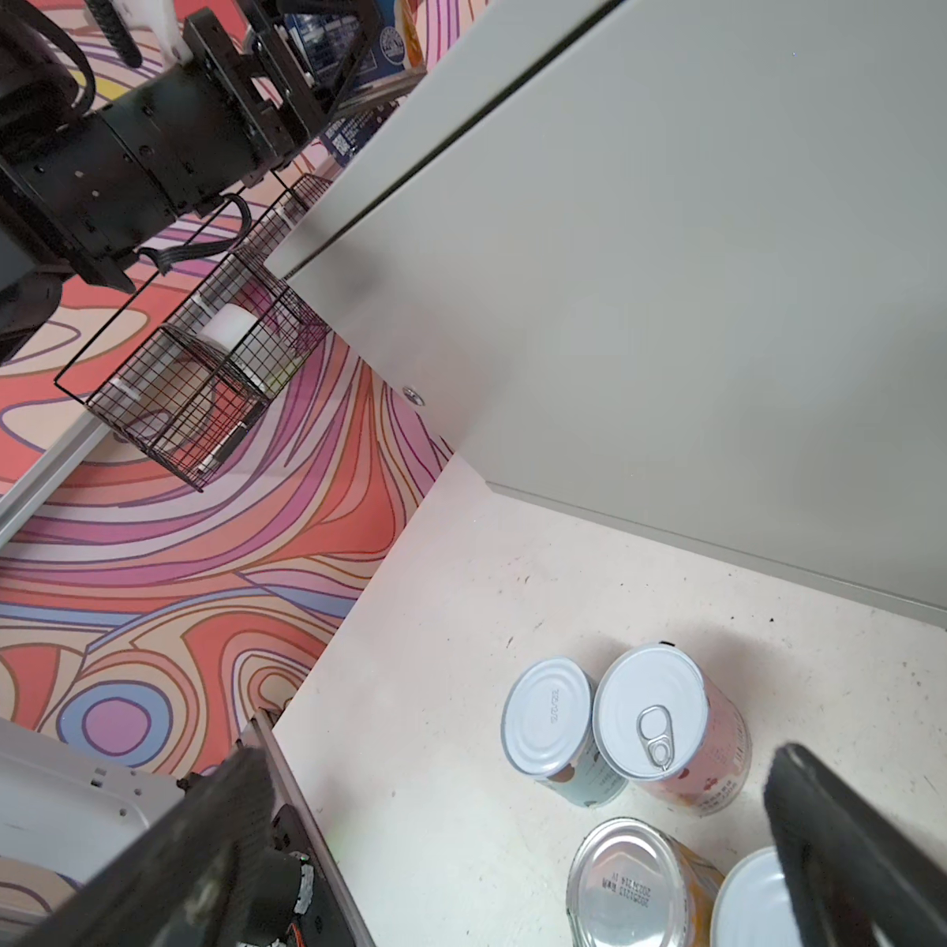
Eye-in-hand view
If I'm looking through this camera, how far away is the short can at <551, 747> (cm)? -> 34.2 centimeters
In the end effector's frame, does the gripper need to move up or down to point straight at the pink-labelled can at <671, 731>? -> Down
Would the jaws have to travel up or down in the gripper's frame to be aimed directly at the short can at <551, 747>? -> Down
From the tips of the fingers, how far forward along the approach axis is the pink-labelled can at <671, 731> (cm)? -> 14.1 centimeters
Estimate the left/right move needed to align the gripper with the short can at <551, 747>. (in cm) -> Right 2.5 centimeters
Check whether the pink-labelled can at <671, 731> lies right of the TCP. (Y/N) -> Y
